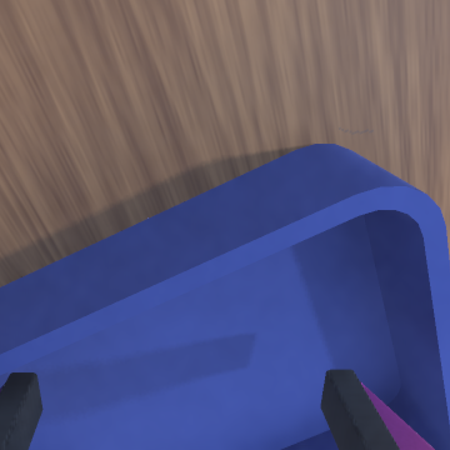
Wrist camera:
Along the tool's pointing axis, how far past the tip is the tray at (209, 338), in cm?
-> 1.8 centimetres
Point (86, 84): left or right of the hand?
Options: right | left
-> left
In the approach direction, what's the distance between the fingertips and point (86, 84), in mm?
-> 8 millimetres
